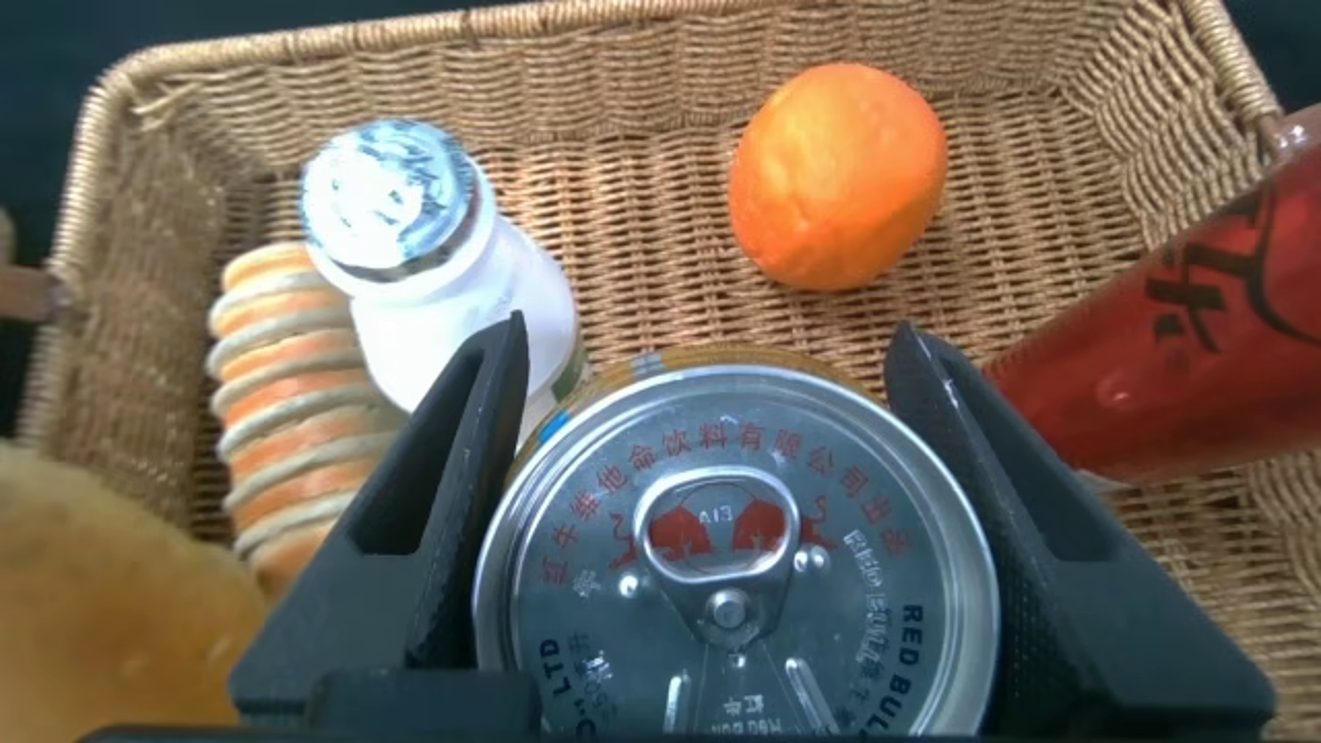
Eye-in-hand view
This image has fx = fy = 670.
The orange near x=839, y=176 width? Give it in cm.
7.4 cm
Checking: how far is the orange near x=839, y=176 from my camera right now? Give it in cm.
Looks like 20.6 cm.
